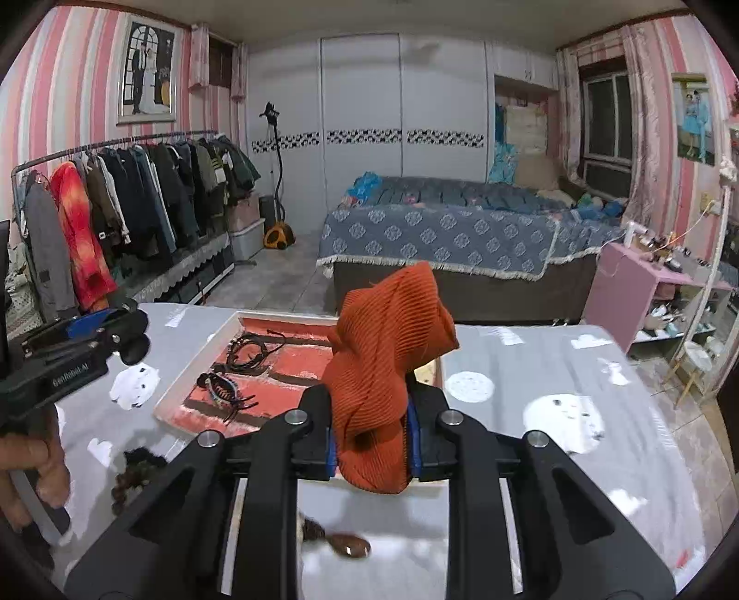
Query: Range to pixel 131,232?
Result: 3.7 ft
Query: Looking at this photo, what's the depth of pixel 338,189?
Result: 10.8 ft
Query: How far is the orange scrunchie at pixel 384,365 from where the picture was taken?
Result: 0.3 ft
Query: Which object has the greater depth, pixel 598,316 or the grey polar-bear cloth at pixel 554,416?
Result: Pixel 598,316
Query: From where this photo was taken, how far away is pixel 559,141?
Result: 8.3 ft
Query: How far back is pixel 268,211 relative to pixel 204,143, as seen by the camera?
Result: 4.3 ft
